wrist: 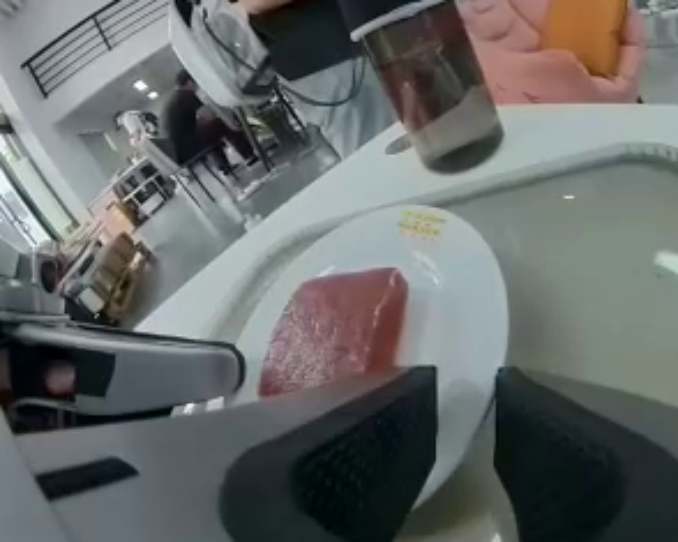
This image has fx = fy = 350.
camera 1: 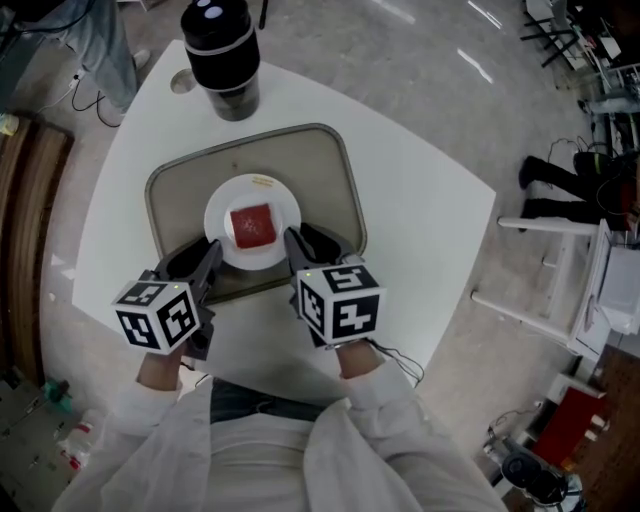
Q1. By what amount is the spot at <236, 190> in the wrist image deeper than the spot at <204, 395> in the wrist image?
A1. Around 119.7in

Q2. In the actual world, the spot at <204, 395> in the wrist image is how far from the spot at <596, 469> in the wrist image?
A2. Around 6.6in

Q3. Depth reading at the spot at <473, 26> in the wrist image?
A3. Around 45.2in

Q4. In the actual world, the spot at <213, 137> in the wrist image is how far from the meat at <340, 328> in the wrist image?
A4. Around 140.1in

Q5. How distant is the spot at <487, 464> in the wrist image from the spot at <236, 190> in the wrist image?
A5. Around 131.6in

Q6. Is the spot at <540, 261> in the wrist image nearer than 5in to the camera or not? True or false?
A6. False

